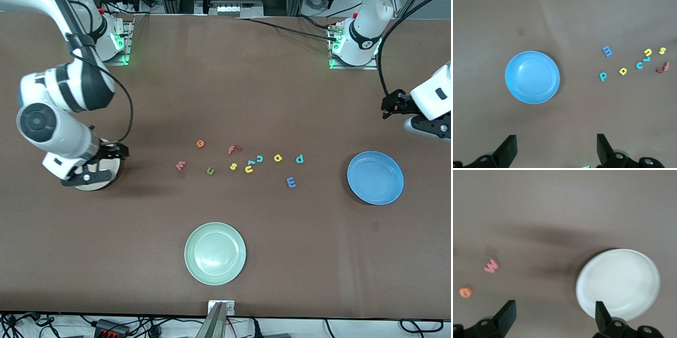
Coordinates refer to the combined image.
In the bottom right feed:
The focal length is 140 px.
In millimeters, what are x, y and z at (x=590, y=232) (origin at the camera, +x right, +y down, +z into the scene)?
(56, -52, 313)

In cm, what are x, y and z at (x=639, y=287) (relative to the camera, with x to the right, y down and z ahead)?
(18.9, 8.6, 34.6)

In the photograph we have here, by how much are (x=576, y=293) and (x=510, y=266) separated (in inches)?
7.07

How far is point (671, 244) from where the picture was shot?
0.322 metres

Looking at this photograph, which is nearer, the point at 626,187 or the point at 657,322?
the point at 626,187

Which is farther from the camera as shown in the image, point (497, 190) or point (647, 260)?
point (647, 260)

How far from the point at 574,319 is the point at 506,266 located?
23.4 centimetres

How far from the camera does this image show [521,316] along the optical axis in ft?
1.236

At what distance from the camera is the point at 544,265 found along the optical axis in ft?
1.100

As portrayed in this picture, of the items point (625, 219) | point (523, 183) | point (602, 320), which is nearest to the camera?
point (602, 320)

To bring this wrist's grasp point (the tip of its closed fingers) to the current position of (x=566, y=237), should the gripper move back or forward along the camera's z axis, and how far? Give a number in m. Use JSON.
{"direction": "forward", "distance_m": 0.152}

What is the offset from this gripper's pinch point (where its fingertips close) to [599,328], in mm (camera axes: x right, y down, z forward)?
(43, 13, -32)

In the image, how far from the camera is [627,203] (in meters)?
0.296

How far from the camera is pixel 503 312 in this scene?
12.1 centimetres

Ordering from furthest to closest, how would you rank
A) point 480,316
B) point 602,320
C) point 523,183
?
point 480,316, point 523,183, point 602,320

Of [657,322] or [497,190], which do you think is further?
[657,322]

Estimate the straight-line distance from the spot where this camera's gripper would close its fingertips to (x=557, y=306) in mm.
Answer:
221

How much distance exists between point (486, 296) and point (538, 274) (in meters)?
0.157

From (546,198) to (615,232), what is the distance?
6.88 inches

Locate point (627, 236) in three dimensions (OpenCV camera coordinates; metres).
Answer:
(0.145, -0.043, 0.316)

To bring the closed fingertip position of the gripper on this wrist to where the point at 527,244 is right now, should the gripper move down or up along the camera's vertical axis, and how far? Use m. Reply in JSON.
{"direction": "up", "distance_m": 0.082}

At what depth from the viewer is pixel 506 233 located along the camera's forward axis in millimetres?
314

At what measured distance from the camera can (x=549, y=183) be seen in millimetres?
285

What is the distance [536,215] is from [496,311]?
0.286 metres

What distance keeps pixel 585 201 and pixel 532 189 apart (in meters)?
0.117

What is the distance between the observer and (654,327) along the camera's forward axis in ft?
1.272

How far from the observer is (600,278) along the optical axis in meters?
0.340
